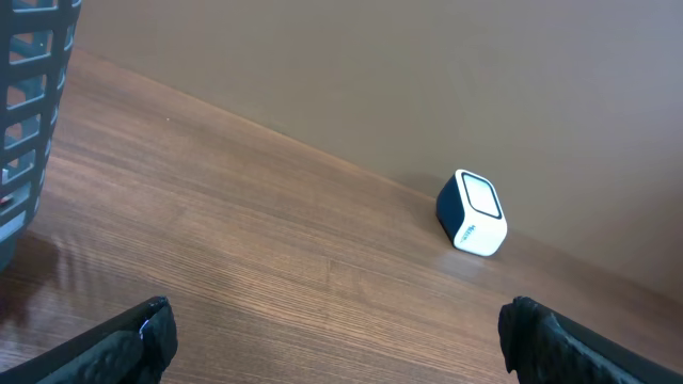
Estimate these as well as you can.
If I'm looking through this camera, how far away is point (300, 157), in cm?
57.1 centimeters from the camera.
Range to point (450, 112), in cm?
The depth is 59.7 centimeters.
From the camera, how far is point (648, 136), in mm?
Estimated at 614 millimeters.
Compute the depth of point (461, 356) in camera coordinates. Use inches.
Its depth is about 14.1 inches.
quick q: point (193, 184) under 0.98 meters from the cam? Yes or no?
yes
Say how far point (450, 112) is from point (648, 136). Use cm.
It comes to 36.4 centimeters.
